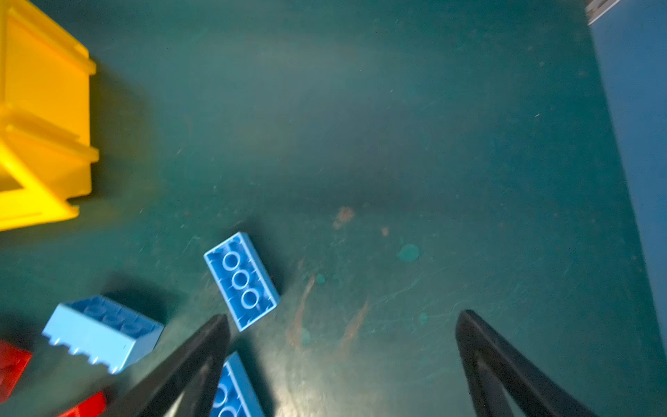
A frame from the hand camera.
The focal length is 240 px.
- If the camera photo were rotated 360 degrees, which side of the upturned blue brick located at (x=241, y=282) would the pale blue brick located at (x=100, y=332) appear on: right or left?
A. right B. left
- B.
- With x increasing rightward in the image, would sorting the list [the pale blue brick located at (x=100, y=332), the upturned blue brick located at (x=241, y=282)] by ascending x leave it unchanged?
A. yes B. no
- A.
